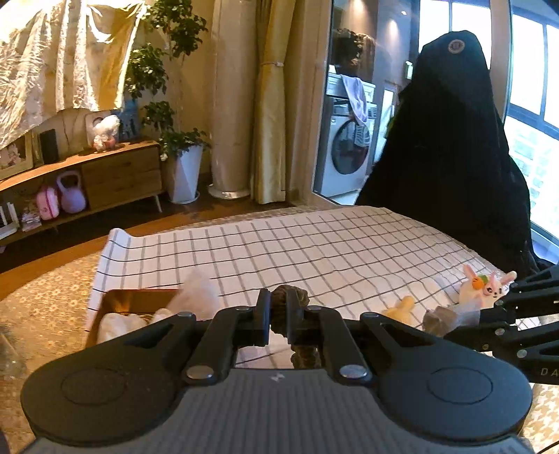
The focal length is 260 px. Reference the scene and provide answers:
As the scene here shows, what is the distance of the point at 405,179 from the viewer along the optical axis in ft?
2.687

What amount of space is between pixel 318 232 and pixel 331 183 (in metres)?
1.475

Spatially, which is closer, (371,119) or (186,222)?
(186,222)

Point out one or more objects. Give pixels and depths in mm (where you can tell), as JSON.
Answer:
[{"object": "yellow plush", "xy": [402, 309], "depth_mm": 396}, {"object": "patterned rug", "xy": [42, 297]}, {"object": "bunny plush", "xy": [482, 288], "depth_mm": 362}, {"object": "brown scrunchie", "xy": [280, 307]}, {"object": "checked cloth", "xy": [314, 251], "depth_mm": 570}]

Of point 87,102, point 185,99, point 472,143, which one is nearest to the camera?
point 472,143

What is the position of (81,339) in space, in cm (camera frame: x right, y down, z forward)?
(-31.8, 17.5, 31.0)

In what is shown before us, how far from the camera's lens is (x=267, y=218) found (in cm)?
68.4

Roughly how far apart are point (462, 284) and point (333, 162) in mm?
1660

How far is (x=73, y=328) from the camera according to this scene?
32.3 cm

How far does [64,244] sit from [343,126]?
2136 mm

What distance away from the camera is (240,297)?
17.35 inches

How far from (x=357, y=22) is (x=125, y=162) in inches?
95.93

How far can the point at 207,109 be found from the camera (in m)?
1.669

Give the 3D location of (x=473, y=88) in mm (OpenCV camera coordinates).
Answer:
(657, -484, 588)

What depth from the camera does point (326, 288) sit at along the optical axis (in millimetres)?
472

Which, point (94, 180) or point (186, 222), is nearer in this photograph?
point (94, 180)

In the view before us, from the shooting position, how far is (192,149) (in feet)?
5.256

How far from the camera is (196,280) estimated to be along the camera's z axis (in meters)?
0.334
